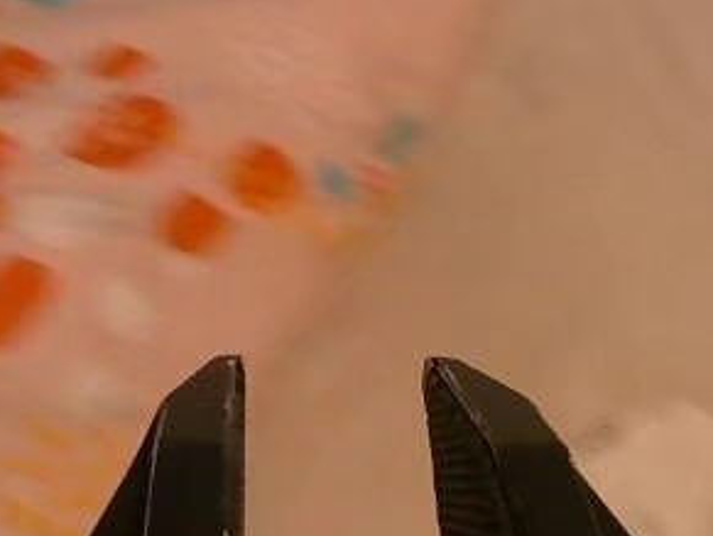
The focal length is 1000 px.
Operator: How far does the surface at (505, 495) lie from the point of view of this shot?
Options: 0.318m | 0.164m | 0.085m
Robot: 0.085m
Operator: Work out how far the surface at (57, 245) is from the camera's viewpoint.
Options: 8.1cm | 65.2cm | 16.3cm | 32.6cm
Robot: 32.6cm
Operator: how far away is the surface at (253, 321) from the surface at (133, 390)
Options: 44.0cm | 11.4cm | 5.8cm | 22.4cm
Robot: 5.8cm
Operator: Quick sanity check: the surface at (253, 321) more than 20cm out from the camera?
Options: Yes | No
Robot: Yes
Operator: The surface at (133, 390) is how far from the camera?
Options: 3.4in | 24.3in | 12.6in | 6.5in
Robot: 12.6in
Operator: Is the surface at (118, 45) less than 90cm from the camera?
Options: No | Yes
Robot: Yes
